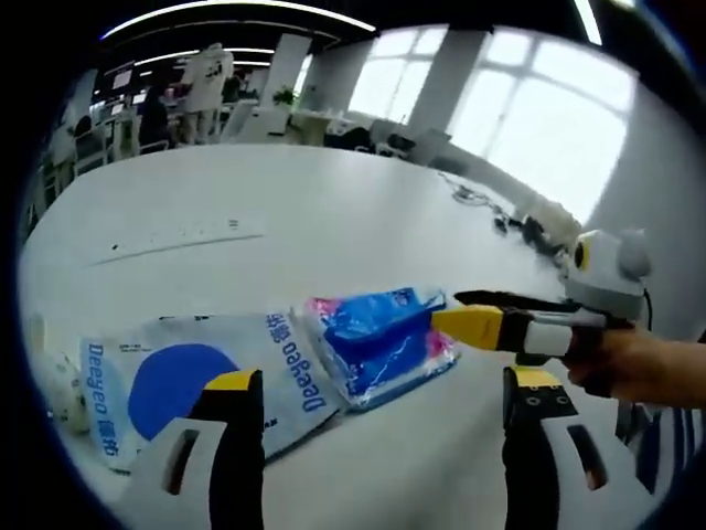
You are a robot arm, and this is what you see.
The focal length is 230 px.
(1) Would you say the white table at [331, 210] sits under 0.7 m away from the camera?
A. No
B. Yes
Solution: B
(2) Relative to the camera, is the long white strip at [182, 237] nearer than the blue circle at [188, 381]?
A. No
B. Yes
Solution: A
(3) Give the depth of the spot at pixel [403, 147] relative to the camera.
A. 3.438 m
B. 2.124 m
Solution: B
